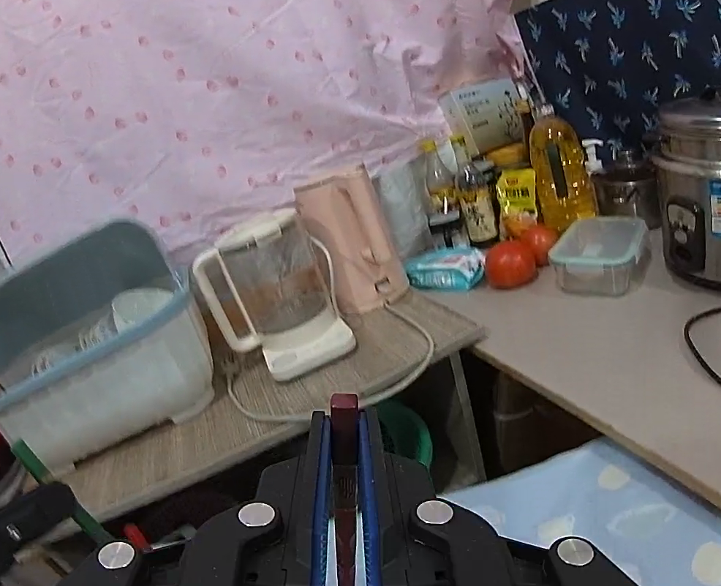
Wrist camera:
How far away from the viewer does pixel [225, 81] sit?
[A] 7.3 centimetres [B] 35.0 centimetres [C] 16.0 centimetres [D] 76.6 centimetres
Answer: D
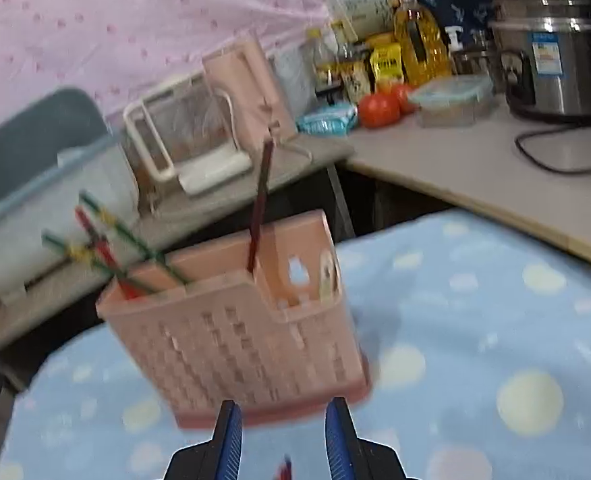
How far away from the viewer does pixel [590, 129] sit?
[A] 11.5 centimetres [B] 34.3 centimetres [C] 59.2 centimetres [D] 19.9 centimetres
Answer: C
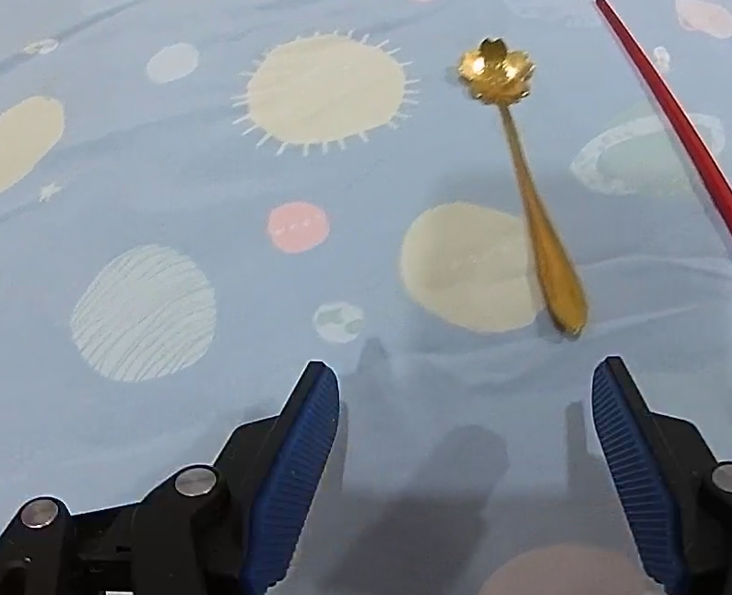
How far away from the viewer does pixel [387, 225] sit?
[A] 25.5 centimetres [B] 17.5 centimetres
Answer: B
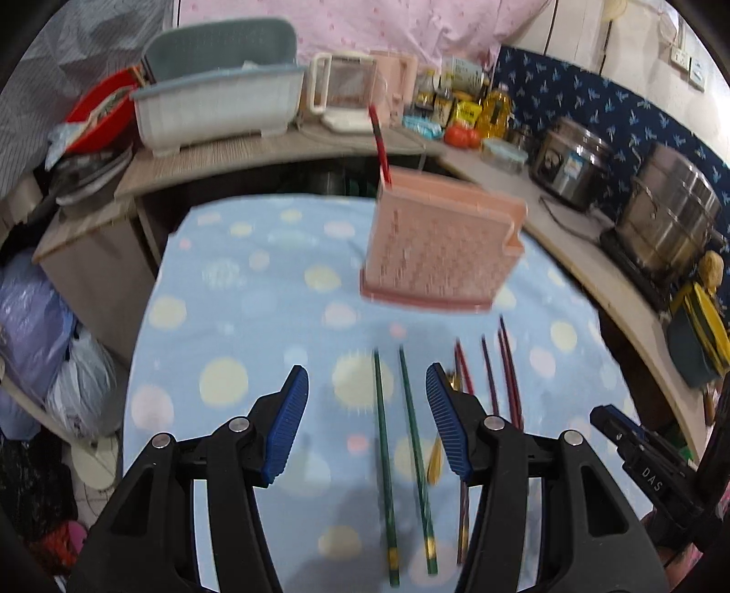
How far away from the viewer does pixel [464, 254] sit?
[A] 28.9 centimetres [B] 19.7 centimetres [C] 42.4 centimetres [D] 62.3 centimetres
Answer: A
